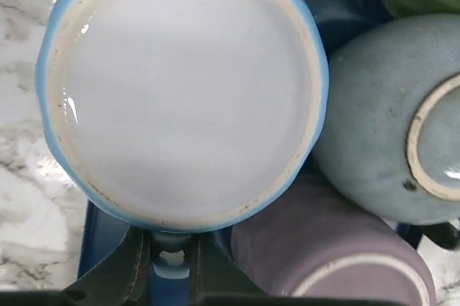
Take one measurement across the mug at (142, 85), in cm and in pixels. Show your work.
True size ≈ 7.5 cm
Endpoints: (36, 85), (327, 85)
Size in pixels = 327 - 36 = 291 px
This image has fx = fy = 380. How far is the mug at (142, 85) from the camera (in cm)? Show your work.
Distance from the camera = focal length * true size / size in pixels = 380 * 7.5 / 291 = 9.8 cm
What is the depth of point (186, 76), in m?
0.095
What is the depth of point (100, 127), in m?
0.098
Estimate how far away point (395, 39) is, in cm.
15.5
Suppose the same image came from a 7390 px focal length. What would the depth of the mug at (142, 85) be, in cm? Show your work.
Distance from the camera = focal length * true size / size in pixels = 7390 * 7.5 / 291 = 190.5 cm
